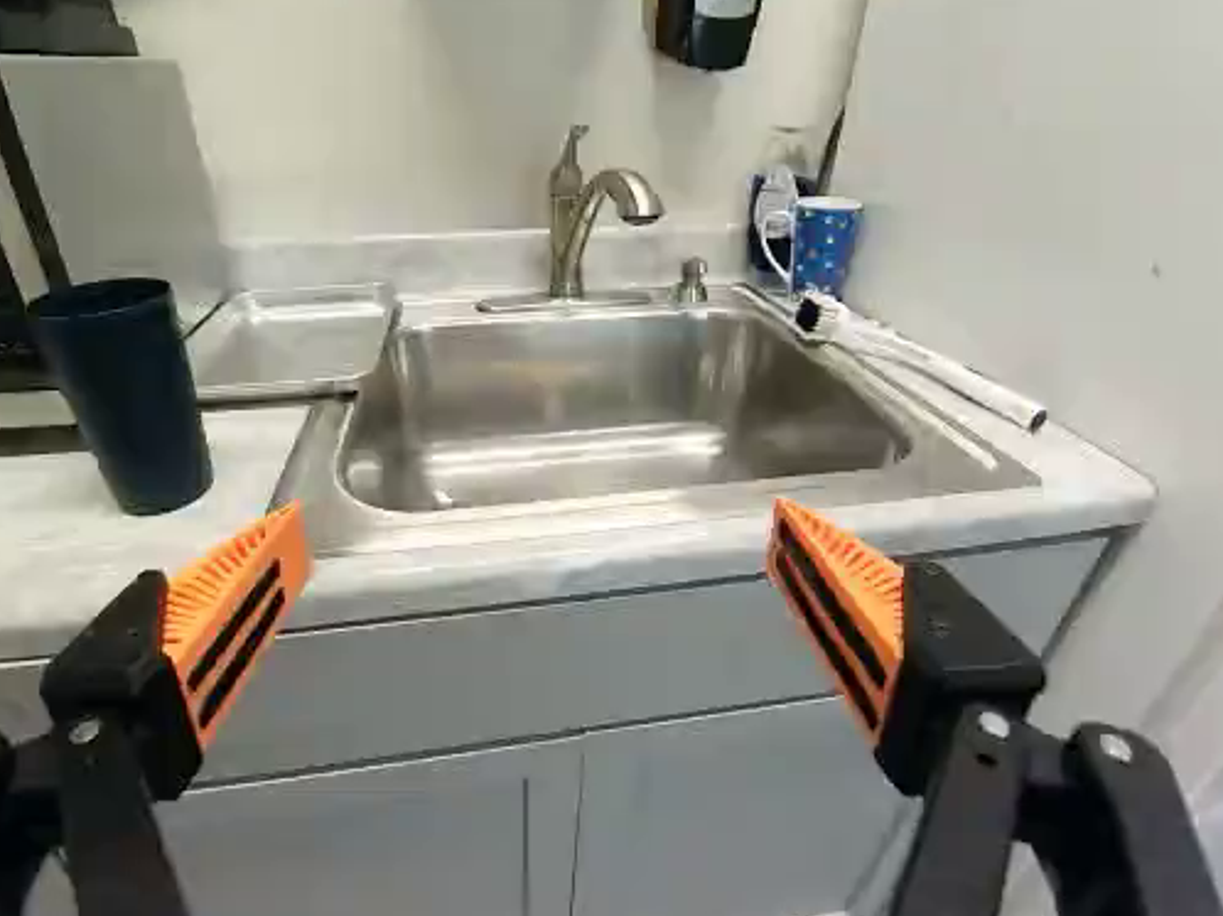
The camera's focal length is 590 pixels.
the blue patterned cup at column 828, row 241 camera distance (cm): 81
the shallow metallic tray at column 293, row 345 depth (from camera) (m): 0.74
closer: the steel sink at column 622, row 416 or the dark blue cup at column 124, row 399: dark blue cup
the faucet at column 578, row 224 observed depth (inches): 30
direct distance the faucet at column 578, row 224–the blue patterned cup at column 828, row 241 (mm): 355
